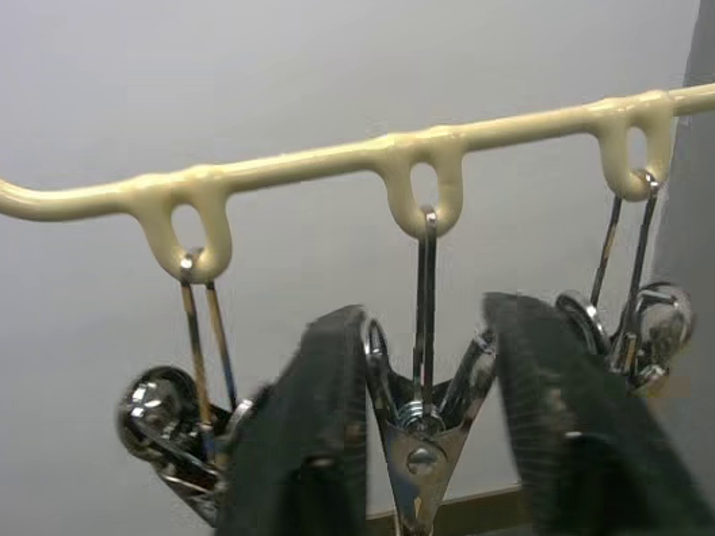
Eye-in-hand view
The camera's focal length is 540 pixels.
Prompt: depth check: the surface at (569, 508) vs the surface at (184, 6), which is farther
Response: surface at (184, 6)

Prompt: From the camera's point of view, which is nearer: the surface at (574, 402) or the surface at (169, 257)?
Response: surface at (574, 402)

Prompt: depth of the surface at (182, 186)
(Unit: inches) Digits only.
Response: 4.0

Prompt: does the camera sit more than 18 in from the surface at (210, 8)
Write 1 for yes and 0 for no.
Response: 1

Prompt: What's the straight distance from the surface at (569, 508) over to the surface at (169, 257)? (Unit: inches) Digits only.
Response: 3.4

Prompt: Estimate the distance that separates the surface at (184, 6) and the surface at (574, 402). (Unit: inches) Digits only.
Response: 28.8

